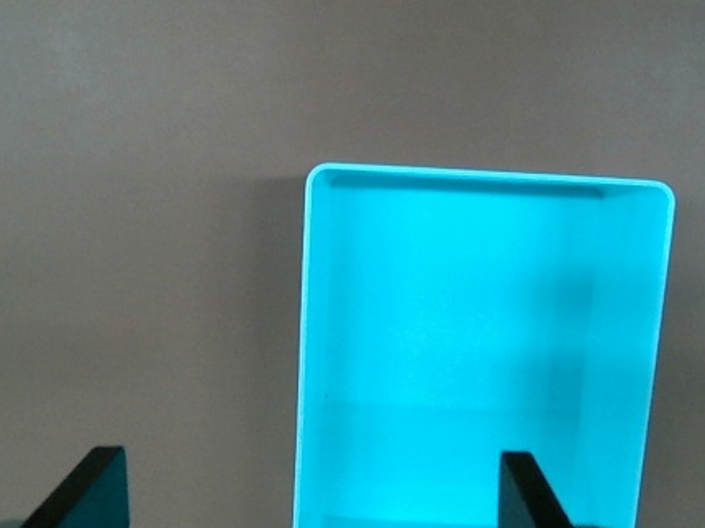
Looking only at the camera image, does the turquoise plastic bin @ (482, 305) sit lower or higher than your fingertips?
Higher

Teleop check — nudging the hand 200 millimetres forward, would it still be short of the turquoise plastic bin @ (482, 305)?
Yes

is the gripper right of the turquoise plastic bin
No

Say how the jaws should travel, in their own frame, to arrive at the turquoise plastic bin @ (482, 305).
114 millimetres right, then 41 millimetres down, then 354 millimetres forward

